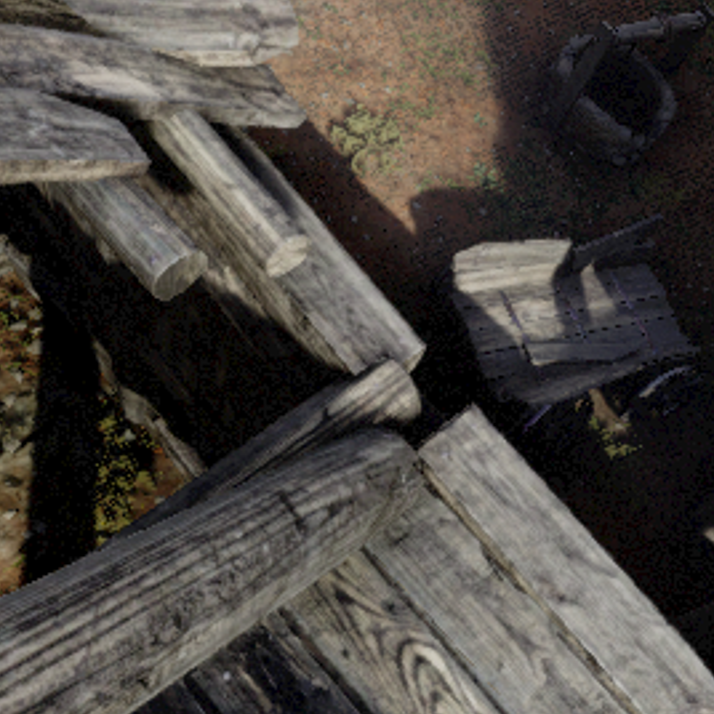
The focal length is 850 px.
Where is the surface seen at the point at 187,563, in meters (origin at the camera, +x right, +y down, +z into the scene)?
(-0.46, 0.59, 2.62)

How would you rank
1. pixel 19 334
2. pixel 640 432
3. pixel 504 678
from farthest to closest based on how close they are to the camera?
pixel 640 432, pixel 19 334, pixel 504 678

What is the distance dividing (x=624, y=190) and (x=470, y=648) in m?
10.2

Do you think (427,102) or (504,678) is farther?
(427,102)

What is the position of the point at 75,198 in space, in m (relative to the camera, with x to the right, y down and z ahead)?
(-0.99, -0.59, 3.28)

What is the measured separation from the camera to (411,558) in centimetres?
372

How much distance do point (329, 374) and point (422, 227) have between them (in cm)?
741

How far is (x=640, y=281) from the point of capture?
10750 millimetres

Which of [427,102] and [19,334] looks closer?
[19,334]

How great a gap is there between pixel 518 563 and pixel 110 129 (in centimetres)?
242

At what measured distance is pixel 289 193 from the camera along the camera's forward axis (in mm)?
4303

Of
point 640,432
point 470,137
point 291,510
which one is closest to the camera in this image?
point 291,510

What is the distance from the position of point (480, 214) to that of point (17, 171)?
9.14 m

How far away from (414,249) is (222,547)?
8687mm

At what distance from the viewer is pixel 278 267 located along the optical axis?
12.3ft

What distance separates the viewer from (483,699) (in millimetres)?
3530

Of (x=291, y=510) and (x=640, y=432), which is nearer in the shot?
(x=291, y=510)

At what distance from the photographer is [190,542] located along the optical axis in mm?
2682

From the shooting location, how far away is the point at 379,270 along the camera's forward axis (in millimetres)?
10829

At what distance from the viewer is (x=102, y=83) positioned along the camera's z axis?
3594 mm

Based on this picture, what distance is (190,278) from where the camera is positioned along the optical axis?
3.31 meters

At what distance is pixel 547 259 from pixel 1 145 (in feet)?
25.9

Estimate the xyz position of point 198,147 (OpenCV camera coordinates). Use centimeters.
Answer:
(-65, -92, 380)
